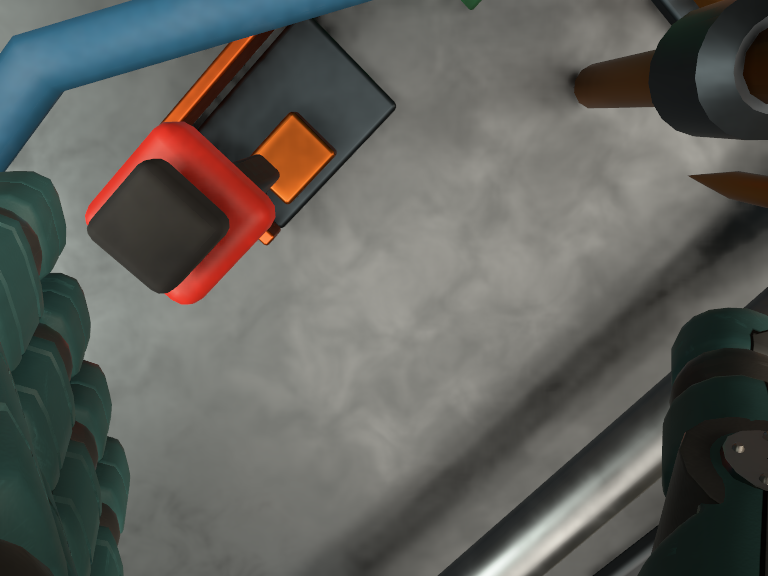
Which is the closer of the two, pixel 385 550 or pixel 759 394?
pixel 759 394

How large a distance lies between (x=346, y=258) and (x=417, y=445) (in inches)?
8.18

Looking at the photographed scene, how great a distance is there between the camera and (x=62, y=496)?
129 millimetres

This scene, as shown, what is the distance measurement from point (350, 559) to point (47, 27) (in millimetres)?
565

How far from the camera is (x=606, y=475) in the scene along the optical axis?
48.4 centimetres

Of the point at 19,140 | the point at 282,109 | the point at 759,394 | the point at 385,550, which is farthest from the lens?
the point at 385,550

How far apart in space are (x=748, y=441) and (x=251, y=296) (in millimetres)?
495

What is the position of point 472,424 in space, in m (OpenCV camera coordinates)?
(0.089, 0.138, 0.606)

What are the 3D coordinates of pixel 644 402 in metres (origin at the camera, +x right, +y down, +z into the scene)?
(0.213, 0.094, 0.492)

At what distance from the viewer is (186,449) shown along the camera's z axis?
61.1 cm

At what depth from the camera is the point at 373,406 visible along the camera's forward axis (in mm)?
600

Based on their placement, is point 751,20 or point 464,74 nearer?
point 751,20

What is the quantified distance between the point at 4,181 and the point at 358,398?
0.479m

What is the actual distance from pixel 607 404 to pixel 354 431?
0.838ft

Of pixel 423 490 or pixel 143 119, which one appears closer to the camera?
pixel 143 119

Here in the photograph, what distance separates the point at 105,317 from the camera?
57.1 cm

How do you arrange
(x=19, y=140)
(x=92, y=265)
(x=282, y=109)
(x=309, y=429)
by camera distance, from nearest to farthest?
(x=19, y=140)
(x=282, y=109)
(x=92, y=265)
(x=309, y=429)

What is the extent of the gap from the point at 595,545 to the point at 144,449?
487 mm

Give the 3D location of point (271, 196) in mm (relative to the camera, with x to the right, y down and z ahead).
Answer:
(-99, -80, 526)

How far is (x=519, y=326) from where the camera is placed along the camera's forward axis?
57.7 centimetres

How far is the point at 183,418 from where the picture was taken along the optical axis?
60.1 cm

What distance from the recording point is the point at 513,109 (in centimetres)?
52.1

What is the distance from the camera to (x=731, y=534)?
0.093 m
